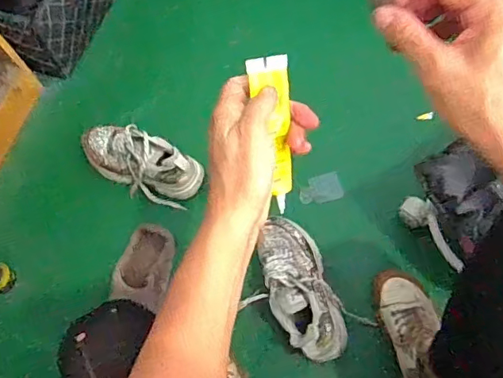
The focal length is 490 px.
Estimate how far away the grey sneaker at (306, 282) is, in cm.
81.5
